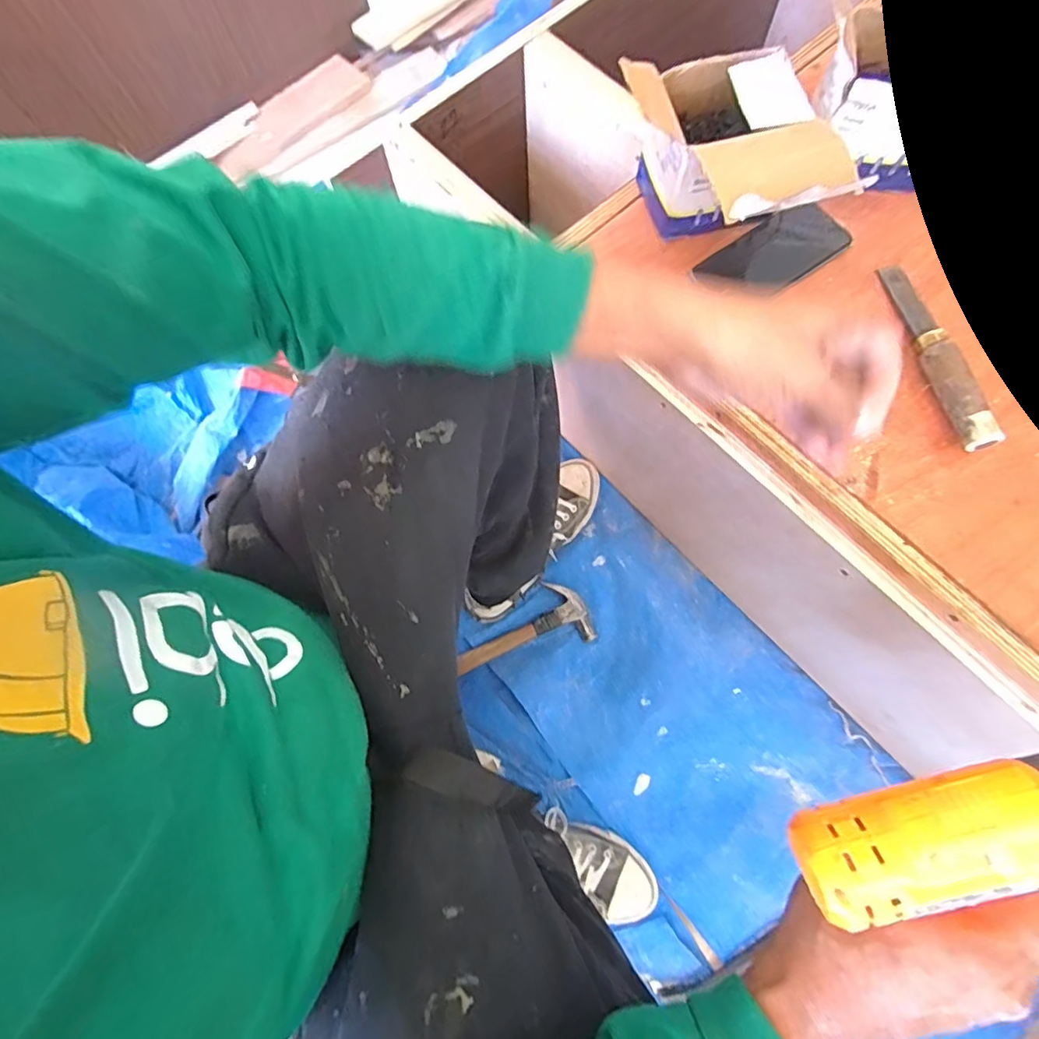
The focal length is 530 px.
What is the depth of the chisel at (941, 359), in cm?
48.8
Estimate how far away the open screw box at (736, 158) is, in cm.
49.6
